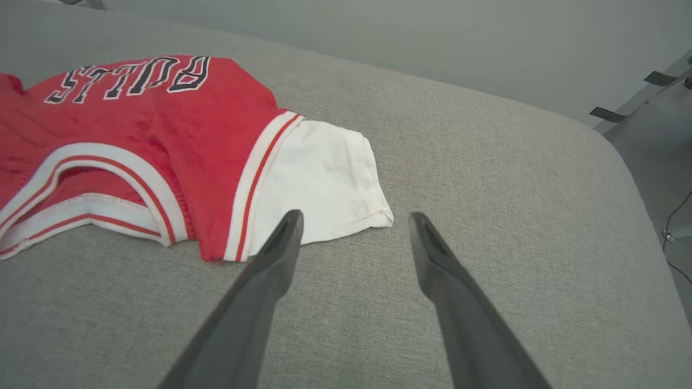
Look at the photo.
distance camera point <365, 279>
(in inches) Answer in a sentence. The depth of point <365, 279> is 7.9in.
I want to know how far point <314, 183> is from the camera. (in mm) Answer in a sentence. The distance between the lens and point <314, 183> is 219mm.
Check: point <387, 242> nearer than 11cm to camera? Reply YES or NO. NO
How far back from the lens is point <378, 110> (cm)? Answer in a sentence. The z-distance from the camera to point <378, 110> is 28.9cm.
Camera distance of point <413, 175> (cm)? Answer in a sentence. Point <413, 175> is at a depth of 25.0cm.
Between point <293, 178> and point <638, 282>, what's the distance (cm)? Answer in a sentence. In the real scene, point <293, 178> and point <638, 282> are separated by 33.4cm, point to point.
